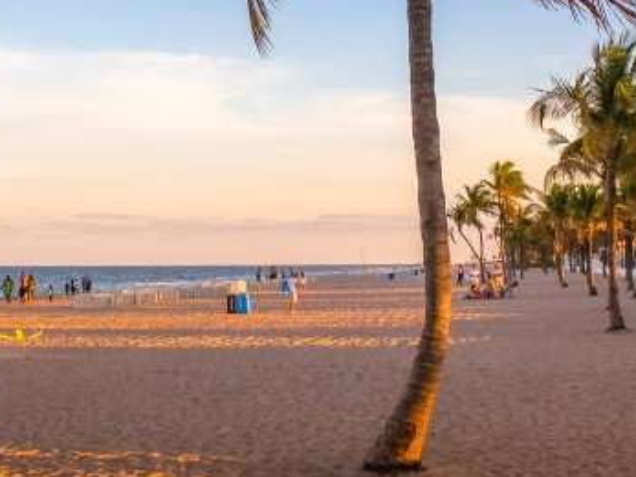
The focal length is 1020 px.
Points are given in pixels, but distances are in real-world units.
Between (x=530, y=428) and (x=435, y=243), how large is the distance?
3.73 meters

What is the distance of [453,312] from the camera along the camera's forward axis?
36.5 m

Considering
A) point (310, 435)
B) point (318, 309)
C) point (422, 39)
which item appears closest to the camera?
point (422, 39)

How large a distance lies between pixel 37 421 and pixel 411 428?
5867mm

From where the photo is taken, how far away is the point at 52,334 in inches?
1187

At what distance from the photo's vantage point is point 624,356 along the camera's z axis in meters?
19.9

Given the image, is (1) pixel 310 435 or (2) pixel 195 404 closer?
(1) pixel 310 435

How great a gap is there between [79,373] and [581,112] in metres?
13.8

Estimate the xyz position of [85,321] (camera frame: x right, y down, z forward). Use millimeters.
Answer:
(-8236, 2937, 36179)

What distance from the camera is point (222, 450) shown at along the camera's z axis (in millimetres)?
10915

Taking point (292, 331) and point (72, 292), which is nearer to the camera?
point (292, 331)

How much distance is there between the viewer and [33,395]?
15948 millimetres

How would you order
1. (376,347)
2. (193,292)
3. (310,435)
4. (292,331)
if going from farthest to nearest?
(193,292) → (292,331) → (376,347) → (310,435)

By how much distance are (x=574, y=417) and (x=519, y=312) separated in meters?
24.4

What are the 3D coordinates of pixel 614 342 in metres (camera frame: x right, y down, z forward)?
(6.62, 2.30, 23.25)

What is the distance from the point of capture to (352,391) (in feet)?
50.8

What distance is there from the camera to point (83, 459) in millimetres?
10609

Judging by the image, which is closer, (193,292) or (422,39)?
(422,39)

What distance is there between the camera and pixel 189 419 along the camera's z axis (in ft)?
43.1

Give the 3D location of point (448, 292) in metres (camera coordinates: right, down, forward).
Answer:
(1.18, 0.48, 9.36)

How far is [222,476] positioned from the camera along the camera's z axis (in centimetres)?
963

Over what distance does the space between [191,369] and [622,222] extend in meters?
53.3

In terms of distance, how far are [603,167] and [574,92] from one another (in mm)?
3364
